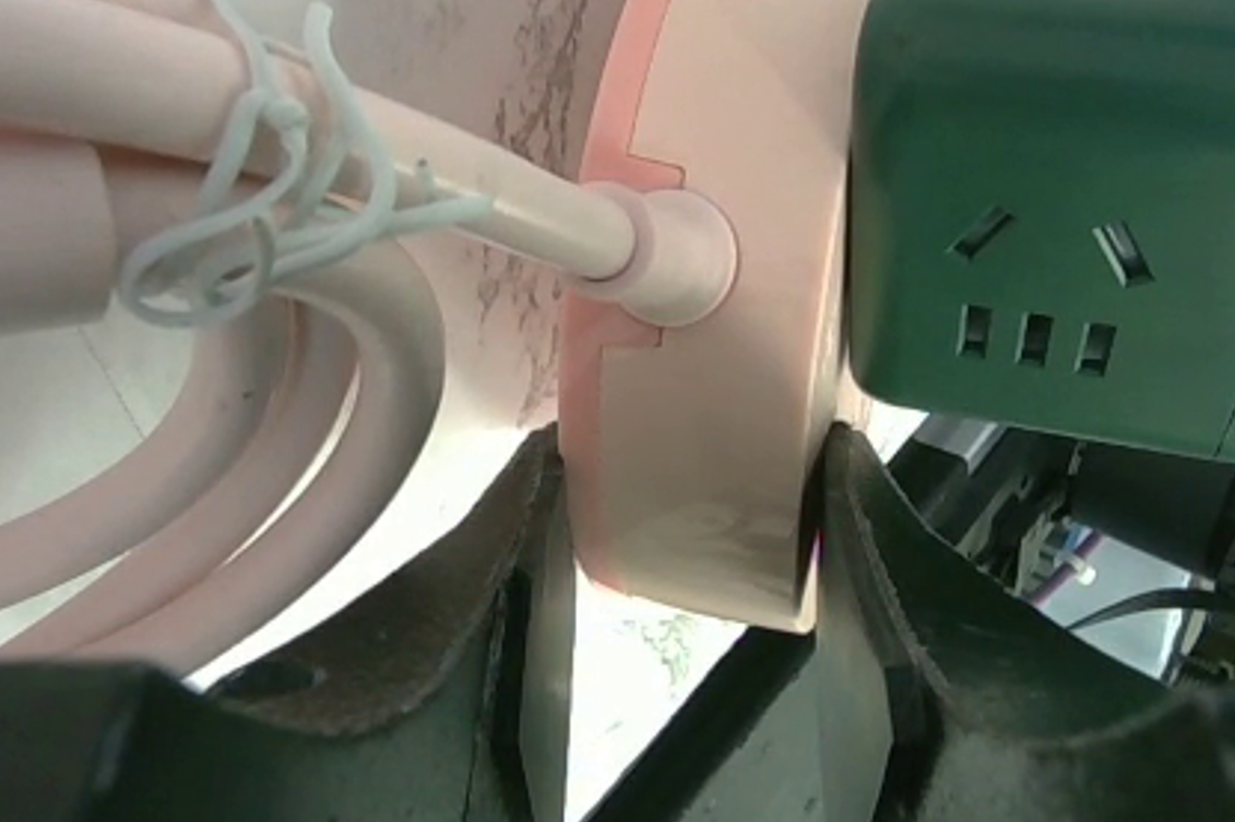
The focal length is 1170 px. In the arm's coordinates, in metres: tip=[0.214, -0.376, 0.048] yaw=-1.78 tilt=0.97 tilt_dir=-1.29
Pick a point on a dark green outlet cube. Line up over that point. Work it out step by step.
Dark green outlet cube: at (1191, 72)
Going straight down, the gripper lands at: (476, 362)
Error right in the image ≈ 0.009 m
Error up in the image ≈ 0.057 m
Image right, in the arm's axes = (cos(yaw), sin(yaw)) = (cos(-1.78), sin(-1.78)) = (-0.208, -0.978)
Image up, in the arm's axes = (-sin(yaw), cos(yaw)) = (0.978, -0.208)
Move = error right × image right + error up × image up = 0.009 × (-0.208, -0.978) + 0.057 × (0.978, -0.208) = (0.054, -0.021) m
New position = tip + move = (0.214, -0.376) + (0.054, -0.021) = (0.268, -0.397) m
Distance to move = √(0.054² + (-0.021)²) = 0.058 m
Lined up to begin with (within 0.02 m)? 0.058 ≥ 0.02, so no
